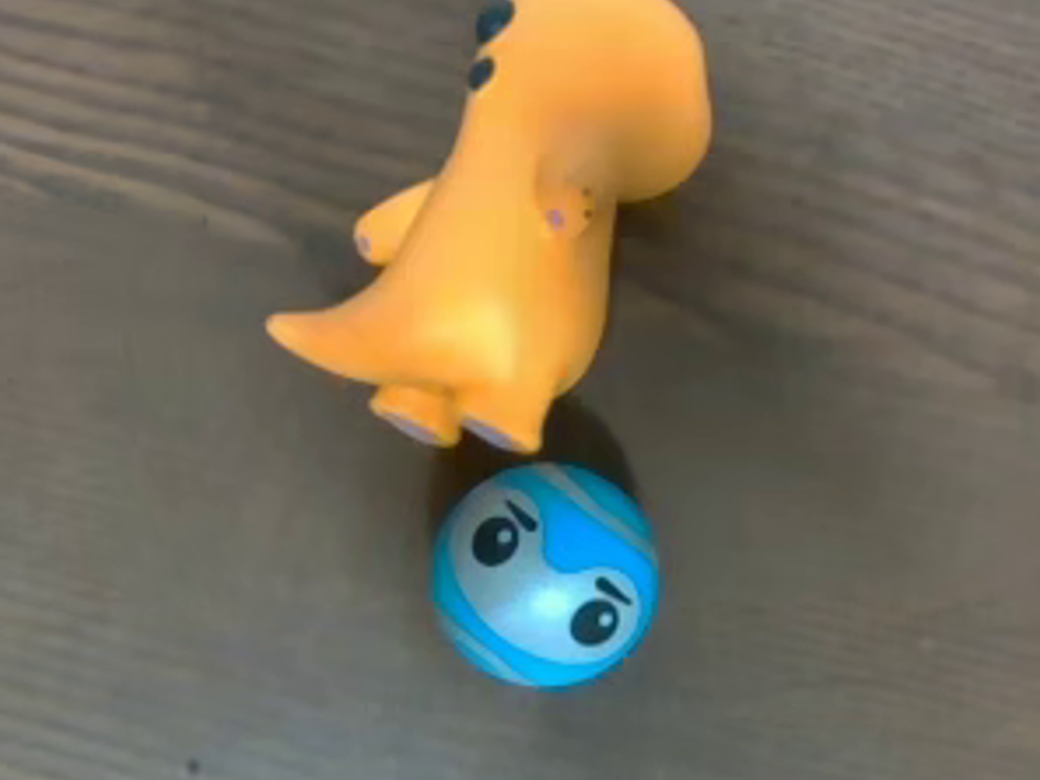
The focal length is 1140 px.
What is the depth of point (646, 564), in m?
0.28
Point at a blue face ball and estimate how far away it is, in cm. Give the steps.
Position in the image: (548, 564)
Edges: (435, 577), (656, 577)
Apparent size = 656 - 435 = 221 px
Physical size ≈ 5.4 cm
Depth = focal length × physical size / apparent size = 1140 × 5.4 / 221 = 27.9 cm
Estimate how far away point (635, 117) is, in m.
0.30
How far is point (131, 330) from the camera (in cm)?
33.3
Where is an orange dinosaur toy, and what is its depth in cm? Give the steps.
Position in the image: (470, 327)
Edges: (381, 415), (667, 0)
Apparent size = √((667 - 381)² + (415 - 0)²) = 504 px
Physical size ≈ 13.5 cm
Depth = focal length × physical size / apparent size = 1140 × 13.5 / 504 = 30.5 cm
